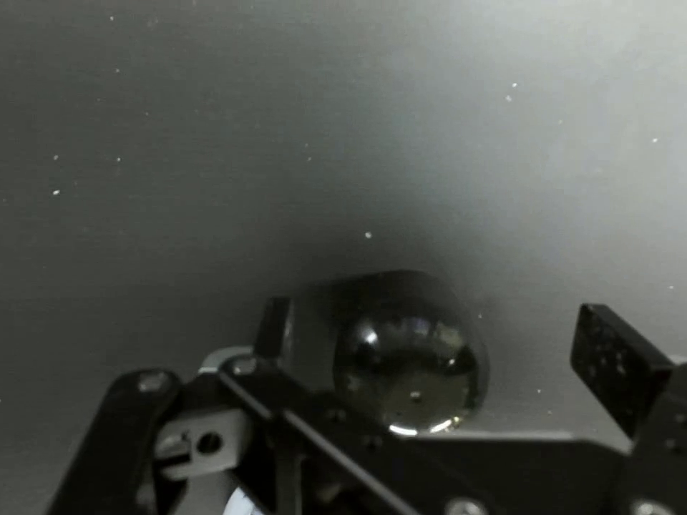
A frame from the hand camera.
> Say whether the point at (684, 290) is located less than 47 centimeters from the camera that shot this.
yes
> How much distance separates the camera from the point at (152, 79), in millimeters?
190
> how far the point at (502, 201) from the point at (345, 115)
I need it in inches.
2.6
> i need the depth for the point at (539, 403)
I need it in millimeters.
215
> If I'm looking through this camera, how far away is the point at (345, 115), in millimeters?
191
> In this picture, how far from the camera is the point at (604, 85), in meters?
0.186
